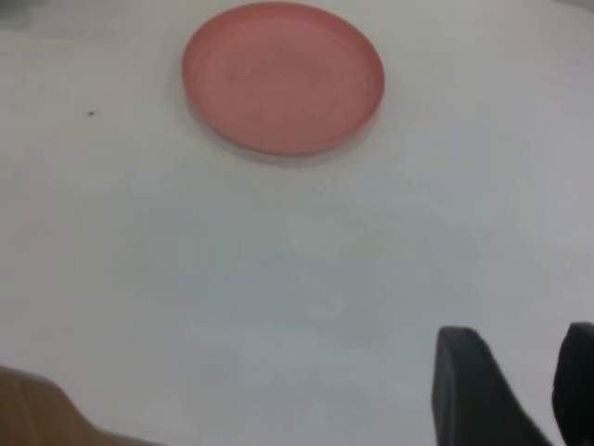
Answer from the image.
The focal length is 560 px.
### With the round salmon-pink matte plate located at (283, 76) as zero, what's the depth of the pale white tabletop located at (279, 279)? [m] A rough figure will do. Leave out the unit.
-0.11

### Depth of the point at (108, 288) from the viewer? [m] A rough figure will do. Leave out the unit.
0.45

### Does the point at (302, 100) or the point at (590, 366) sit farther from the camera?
point at (302, 100)

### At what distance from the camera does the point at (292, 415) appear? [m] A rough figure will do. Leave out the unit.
0.42

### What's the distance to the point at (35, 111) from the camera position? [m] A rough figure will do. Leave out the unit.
0.54

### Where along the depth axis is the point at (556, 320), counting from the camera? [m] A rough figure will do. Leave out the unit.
0.47

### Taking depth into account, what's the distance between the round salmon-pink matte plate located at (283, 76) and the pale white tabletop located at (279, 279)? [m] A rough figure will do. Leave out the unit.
0.23

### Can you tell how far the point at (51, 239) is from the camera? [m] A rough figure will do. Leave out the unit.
0.47

